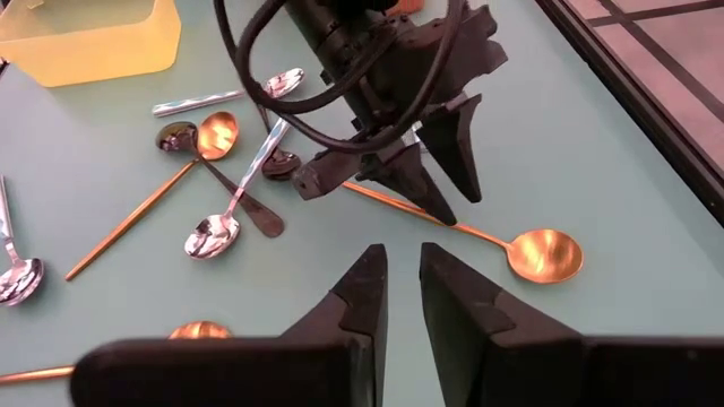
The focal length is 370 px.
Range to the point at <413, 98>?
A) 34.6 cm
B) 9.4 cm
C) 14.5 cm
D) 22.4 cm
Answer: D) 22.4 cm
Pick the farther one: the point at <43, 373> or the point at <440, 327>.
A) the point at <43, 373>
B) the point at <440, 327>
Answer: A) the point at <43, 373>
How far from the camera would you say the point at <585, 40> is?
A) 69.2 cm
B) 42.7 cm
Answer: B) 42.7 cm
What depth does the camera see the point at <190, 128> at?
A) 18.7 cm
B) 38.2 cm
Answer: B) 38.2 cm
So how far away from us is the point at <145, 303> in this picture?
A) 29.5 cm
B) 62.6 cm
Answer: A) 29.5 cm
